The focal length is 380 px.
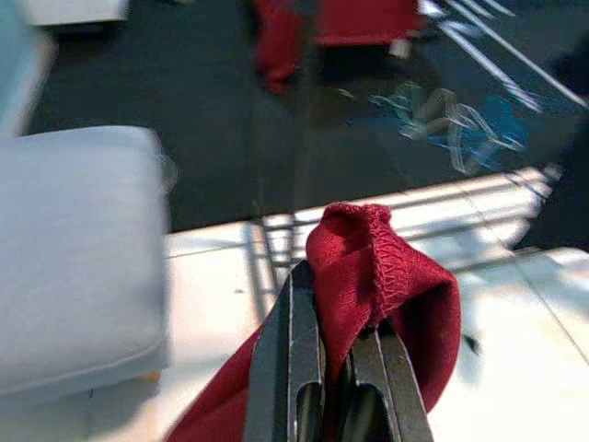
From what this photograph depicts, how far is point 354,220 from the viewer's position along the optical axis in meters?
0.088

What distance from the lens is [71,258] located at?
22.88 inches

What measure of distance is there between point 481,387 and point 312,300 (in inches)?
35.61

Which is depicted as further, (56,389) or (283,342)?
(56,389)

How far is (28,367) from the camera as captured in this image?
1.599 ft

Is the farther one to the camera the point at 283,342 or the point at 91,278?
the point at 91,278

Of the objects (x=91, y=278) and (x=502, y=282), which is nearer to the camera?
(x=91, y=278)

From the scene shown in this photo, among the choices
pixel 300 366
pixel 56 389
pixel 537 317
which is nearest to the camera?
pixel 300 366

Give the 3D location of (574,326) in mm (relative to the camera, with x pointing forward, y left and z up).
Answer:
(913, -677, -260)

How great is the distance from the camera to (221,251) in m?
1.014

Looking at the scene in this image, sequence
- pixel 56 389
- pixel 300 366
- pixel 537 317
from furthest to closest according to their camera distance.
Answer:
pixel 537 317 > pixel 56 389 > pixel 300 366

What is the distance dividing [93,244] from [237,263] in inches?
16.95

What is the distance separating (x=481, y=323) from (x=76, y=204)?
908mm

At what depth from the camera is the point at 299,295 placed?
0.080 m

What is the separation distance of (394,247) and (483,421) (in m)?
0.887

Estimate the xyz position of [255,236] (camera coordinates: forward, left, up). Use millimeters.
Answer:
(1054, 115, -46)

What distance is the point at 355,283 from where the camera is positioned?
74mm

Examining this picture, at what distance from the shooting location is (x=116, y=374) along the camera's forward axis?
21.33 inches

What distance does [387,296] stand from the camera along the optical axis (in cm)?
7.1

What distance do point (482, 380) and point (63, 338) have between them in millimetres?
810

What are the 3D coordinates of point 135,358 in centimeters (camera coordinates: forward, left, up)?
(52.7, 22.5, -19.5)

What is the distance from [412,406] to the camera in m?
0.064
